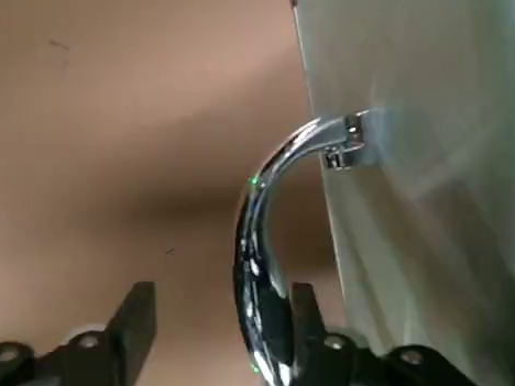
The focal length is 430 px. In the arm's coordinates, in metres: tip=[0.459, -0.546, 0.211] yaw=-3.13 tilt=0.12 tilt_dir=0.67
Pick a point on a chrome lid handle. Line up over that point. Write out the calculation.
Chrome lid handle: at (262, 245)
Going straight down, the gripper lands at: (227, 294)
Gap right in the picture: about 0.013 m
Gap up in the picture: about 0.020 m
Picture right, in the arm's axes = (cos(yaw), sin(yaw)) = (cos(-3.13), sin(-3.13)) = (-1.000, -0.012)
Picture up, in the arm's axes = (-sin(yaw), cos(yaw)) = (0.012, -1.000)
Move = gap right * picture right + gap up * picture up = 0.013 * (-1.000, -0.012) + 0.020 * (0.012, -1.000) = (-0.013, -0.020) m
Target = tip + move = (0.459, -0.546) + (-0.013, -0.020) = (0.446, -0.566) m
Distance to move = sqrt((-0.013)^2 + (-0.020)^2) = 0.024 m
Lined up before the move (within 0.02 m)? 0.024 >= 0.02, so no
